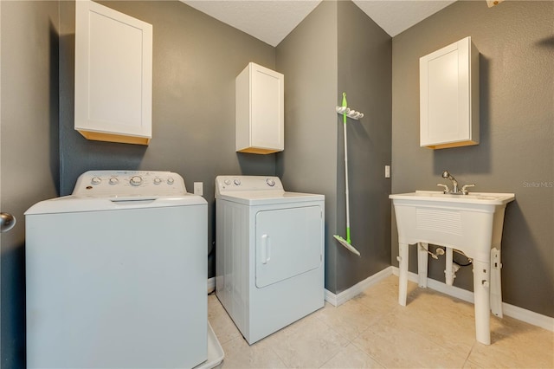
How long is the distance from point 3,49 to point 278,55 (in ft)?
6.76

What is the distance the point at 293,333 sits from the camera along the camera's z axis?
52.8 inches

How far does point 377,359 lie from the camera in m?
1.14

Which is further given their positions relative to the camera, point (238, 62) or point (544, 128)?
point (238, 62)

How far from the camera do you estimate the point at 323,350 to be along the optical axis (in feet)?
3.95

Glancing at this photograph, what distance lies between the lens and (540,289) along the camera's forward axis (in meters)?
1.40

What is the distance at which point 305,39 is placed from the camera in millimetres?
1945

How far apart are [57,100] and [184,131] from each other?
77 centimetres

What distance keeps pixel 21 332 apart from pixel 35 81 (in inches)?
46.6

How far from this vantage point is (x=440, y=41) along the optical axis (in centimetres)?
187

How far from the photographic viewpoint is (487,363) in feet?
3.63

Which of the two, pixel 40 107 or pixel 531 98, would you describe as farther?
pixel 531 98

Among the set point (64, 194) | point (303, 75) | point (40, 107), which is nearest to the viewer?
point (40, 107)

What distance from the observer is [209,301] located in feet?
5.65

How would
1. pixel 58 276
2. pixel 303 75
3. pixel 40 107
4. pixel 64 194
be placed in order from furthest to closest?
pixel 303 75 > pixel 64 194 > pixel 40 107 > pixel 58 276

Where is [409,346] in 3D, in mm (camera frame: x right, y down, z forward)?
(773, 951, 1222)

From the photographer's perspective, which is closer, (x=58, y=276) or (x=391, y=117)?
(x=58, y=276)

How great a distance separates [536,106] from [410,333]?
1.74m

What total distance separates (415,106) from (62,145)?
9.45 feet

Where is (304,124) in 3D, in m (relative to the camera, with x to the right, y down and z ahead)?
(0.25, -0.56, 1.94)

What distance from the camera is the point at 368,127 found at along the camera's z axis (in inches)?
76.6

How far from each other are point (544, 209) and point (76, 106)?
2990mm

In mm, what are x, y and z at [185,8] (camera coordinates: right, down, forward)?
(-786, -1517, 1796)
